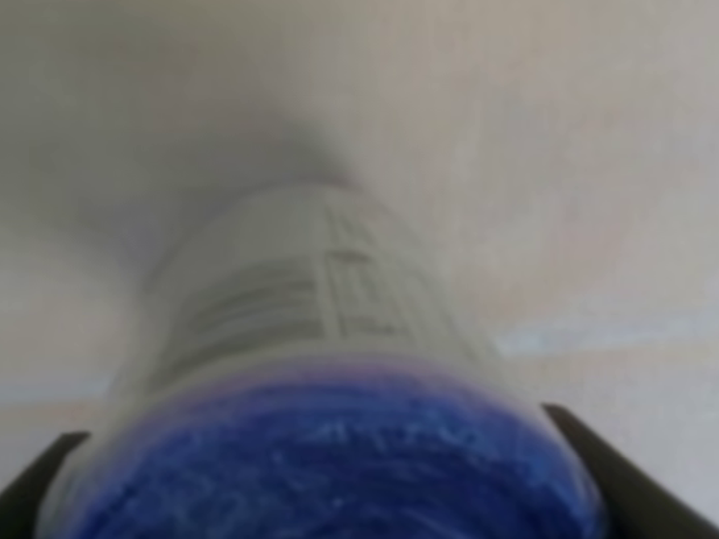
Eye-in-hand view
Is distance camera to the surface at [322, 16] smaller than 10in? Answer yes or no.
Yes
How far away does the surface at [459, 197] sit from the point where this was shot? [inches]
8in
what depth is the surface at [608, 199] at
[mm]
217mm
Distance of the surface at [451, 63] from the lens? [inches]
8in
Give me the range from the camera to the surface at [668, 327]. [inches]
9in
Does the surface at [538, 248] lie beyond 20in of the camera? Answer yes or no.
No
